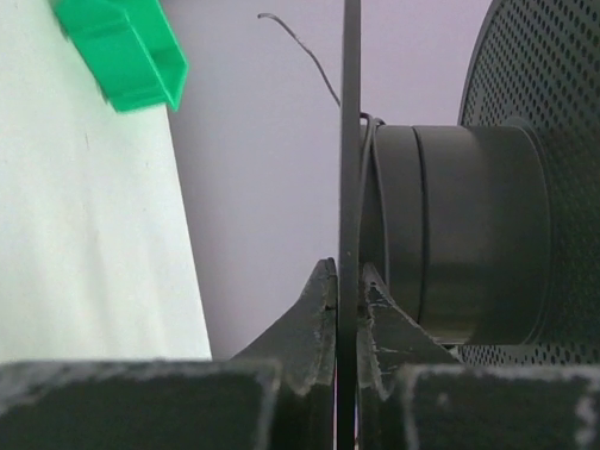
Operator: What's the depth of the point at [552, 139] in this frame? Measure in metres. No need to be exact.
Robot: 0.15
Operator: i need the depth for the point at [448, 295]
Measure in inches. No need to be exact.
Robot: 6
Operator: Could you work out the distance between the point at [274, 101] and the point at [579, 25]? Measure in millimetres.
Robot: 791
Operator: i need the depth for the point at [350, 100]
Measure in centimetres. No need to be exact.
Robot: 11
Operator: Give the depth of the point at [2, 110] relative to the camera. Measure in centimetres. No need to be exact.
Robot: 49
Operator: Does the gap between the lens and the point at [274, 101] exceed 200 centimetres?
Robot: no
